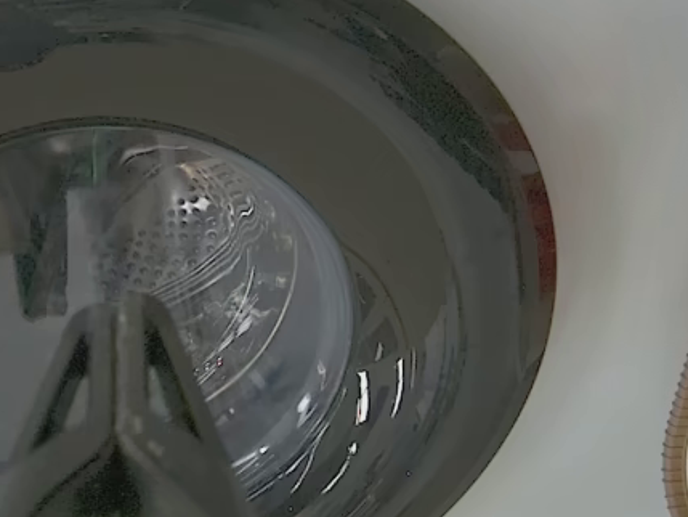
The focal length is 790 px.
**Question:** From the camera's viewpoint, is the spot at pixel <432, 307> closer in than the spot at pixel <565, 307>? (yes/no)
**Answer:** Yes

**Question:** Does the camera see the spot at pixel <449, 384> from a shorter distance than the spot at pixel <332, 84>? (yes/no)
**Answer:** No

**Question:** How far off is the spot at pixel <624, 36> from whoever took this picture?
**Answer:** ~46.1 cm

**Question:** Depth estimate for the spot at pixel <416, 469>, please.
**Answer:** ~52.0 cm

